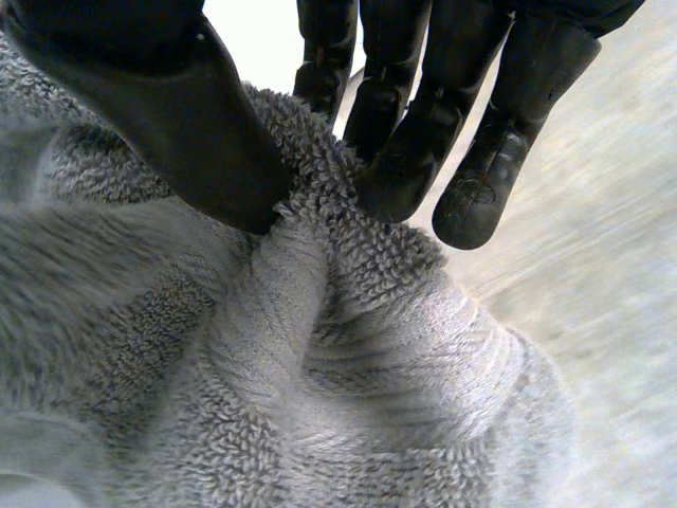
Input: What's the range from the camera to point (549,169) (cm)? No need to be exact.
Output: About 63 cm.
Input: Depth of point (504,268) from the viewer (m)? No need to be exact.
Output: About 0.63 m.
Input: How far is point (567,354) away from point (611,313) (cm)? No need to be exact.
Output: About 8 cm.
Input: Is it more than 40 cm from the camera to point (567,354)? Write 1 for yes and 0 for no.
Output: 1
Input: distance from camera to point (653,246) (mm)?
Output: About 526 mm.
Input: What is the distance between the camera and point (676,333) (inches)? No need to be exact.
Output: About 19 in.
